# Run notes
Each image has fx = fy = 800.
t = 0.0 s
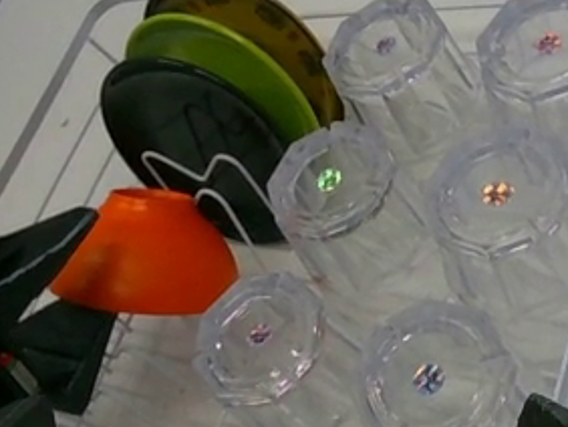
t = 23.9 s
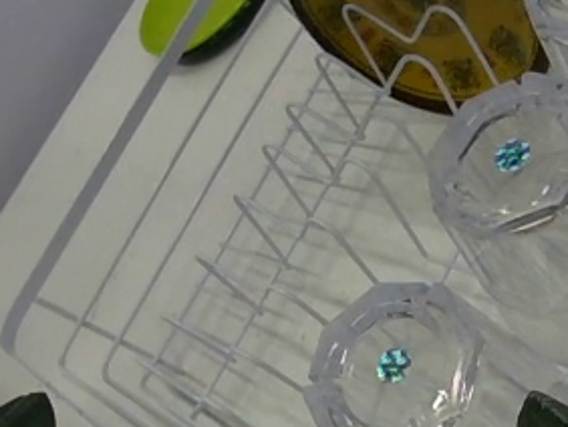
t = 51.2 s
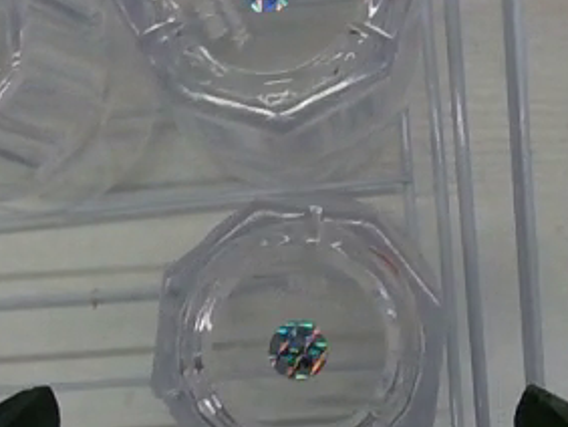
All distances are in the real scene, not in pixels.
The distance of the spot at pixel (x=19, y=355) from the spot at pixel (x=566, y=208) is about 8.0 inches.
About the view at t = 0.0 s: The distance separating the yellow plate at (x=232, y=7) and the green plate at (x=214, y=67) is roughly 1.6 inches.
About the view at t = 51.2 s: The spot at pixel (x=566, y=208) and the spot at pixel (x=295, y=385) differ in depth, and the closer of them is the spot at pixel (x=295, y=385).
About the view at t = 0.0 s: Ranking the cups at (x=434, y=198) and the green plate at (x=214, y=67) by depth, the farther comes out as the green plate.
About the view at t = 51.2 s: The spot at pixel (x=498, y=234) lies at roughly 10.8 inches from the camera.
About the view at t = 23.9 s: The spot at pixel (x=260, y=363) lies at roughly 17.7 inches from the camera.
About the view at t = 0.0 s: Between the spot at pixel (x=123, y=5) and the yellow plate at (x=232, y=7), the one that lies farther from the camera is the spot at pixel (x=123, y=5).
